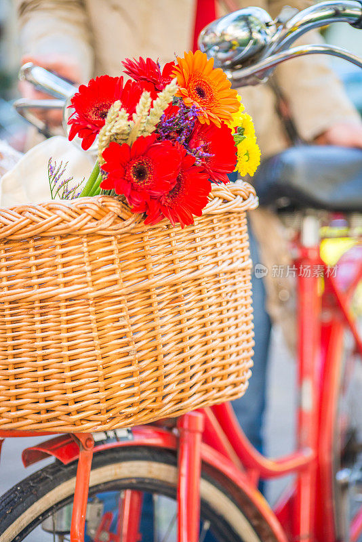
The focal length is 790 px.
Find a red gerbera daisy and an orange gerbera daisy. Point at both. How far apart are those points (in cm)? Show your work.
Red gerbera daisy: pixel (141, 168), depth ≈ 76.9 cm
Orange gerbera daisy: pixel (205, 88), depth ≈ 80.2 cm
Gap across the image ≈ 10.6 cm
Depth gap = 80.2 − 76.9 = 3.3 cm
Straight-line distance = √(gap across the image² + depth gap²) = √(10.6² + 3.3²) = 11.1 cm
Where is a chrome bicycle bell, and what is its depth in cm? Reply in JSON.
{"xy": [237, 36], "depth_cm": 92.8}
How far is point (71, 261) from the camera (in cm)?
78.5
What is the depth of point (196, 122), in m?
0.80
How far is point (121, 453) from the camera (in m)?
0.98
